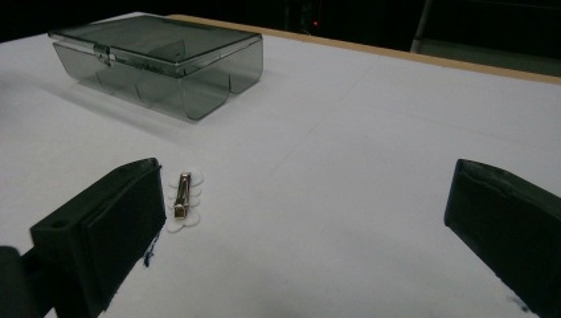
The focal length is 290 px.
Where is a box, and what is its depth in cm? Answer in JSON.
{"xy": [162, 61], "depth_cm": 23.0}
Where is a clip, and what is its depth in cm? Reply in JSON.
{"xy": [183, 200], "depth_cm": 17.6}
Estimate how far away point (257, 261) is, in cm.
14.8
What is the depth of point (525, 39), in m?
1.234
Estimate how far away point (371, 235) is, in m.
0.161
